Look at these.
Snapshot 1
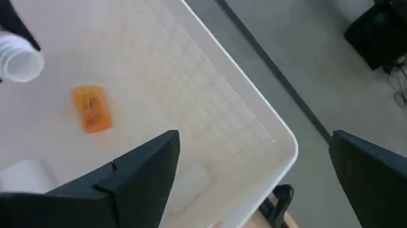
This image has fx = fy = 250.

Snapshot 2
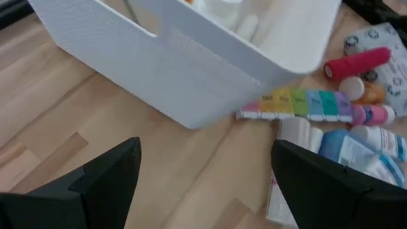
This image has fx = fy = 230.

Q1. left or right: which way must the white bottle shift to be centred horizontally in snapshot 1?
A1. right

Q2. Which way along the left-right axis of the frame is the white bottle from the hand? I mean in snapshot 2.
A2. right

